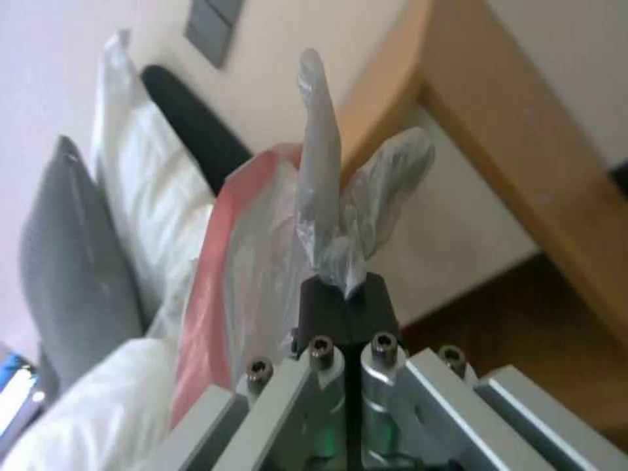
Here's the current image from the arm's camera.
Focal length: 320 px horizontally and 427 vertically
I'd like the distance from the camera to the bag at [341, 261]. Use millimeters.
roughly 120 mm
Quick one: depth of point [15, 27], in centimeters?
roughly 82.5 cm
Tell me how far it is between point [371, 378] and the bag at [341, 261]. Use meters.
roughly 0.039 m
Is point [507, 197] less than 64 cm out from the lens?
yes
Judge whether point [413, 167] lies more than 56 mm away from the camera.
yes
